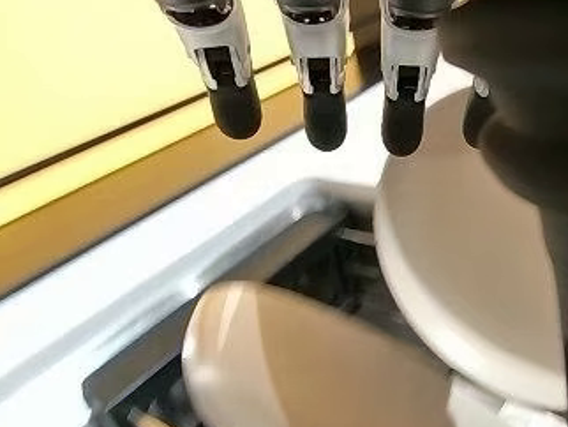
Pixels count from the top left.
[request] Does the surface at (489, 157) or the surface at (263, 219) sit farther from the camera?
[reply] the surface at (263, 219)
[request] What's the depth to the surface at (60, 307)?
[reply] about 41.2 centimeters
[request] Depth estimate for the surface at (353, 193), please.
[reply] about 47.9 centimeters
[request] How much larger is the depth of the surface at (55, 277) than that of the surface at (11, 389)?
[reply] about 9.0 centimeters
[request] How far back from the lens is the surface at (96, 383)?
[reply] about 34.5 centimeters
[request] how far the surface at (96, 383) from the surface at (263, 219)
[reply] about 19.3 centimeters
